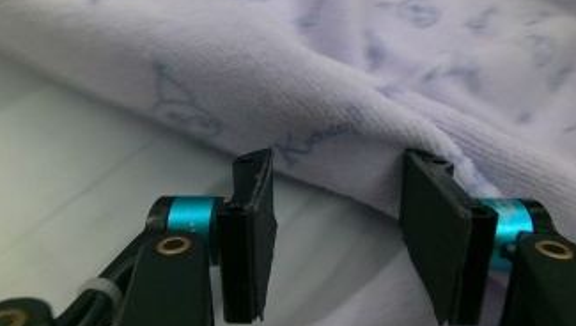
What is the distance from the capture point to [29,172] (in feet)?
0.360

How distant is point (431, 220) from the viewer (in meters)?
0.084

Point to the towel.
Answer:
(387, 84)

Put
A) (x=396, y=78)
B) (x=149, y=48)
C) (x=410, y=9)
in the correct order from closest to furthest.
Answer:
(x=149, y=48), (x=396, y=78), (x=410, y=9)

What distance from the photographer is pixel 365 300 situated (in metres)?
0.090

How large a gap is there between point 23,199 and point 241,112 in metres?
0.064

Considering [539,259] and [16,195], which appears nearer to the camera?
[539,259]

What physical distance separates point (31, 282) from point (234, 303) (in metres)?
0.057

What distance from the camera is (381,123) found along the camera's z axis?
96mm

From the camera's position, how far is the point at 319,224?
0.103 meters

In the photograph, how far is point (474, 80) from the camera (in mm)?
160

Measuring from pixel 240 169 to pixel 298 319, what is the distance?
41 millimetres

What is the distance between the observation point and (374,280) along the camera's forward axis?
93 millimetres

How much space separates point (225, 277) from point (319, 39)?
111 mm

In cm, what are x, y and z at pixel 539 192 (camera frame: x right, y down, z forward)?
(6.9, 0.8, 10.3)

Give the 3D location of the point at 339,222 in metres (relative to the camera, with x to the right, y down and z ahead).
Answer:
(0.014, 0.016, 0.105)

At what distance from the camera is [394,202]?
10.6 cm

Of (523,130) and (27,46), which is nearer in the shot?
(27,46)
